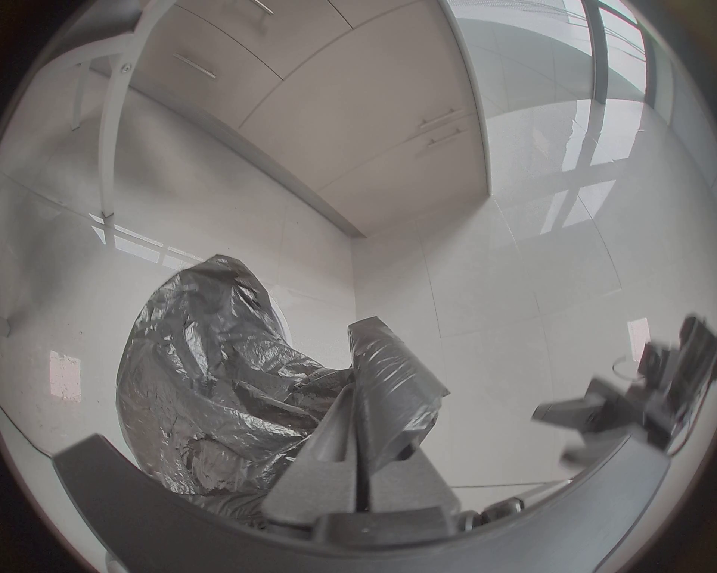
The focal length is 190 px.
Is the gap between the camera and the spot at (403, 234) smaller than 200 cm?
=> Yes
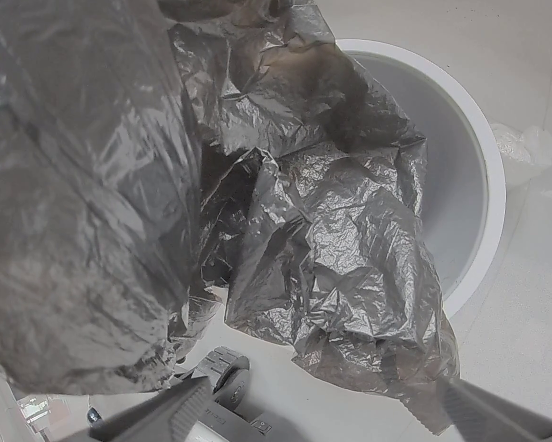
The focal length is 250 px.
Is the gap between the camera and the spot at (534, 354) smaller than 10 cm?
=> No
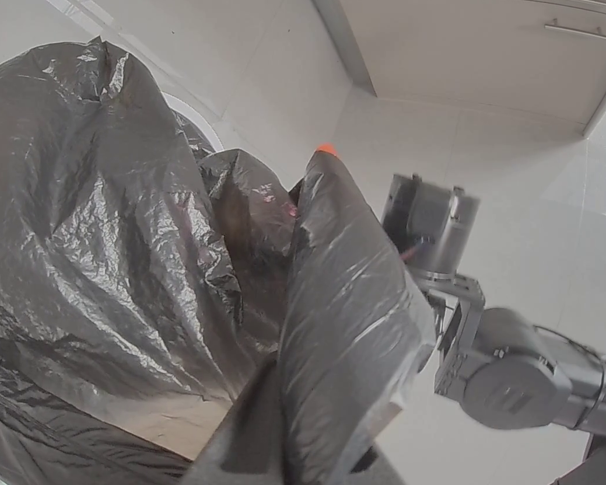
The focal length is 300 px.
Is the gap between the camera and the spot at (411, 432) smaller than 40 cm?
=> No
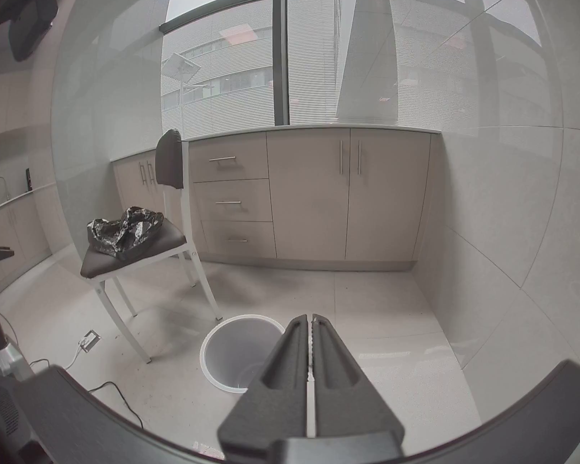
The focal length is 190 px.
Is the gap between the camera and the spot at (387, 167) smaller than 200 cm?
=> Yes
